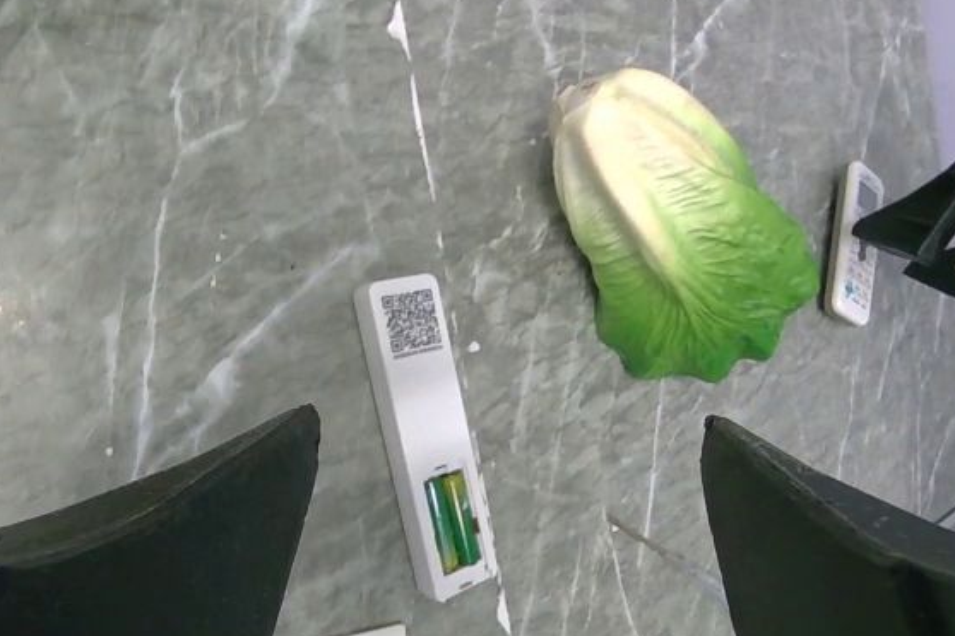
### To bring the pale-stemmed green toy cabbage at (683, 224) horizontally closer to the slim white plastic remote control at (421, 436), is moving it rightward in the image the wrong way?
yes

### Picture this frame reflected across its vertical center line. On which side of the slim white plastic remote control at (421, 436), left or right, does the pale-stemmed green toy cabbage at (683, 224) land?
left

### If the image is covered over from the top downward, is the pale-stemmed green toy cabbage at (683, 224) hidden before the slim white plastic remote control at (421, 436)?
yes

